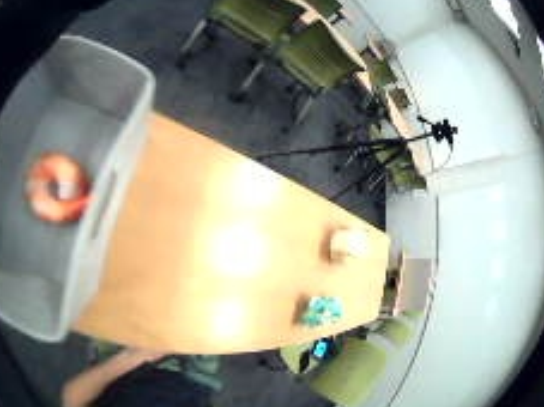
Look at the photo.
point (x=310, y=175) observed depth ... 1.78 meters
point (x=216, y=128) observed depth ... 1.21 meters
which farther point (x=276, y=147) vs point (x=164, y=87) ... point (x=276, y=147)
